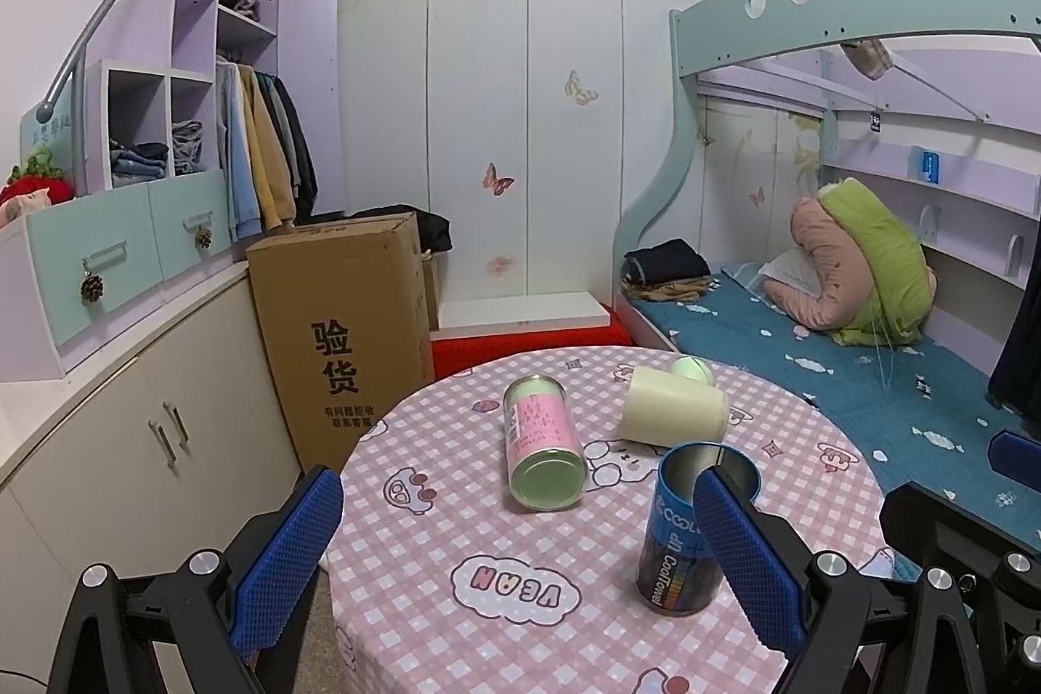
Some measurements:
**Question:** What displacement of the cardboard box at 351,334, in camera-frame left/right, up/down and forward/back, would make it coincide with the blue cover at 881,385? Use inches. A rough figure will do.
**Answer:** 59 inches to the right / 6 inches down / 5 inches back.

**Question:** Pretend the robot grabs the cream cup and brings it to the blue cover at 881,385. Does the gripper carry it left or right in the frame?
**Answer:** Right.

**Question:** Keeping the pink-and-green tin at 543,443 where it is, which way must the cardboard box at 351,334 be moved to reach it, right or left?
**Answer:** Right.

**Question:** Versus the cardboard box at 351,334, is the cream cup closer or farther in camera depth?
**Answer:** Closer.

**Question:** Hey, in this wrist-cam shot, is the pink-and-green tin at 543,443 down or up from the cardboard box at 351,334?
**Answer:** Down.

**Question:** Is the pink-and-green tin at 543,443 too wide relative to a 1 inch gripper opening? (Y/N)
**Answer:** Y.

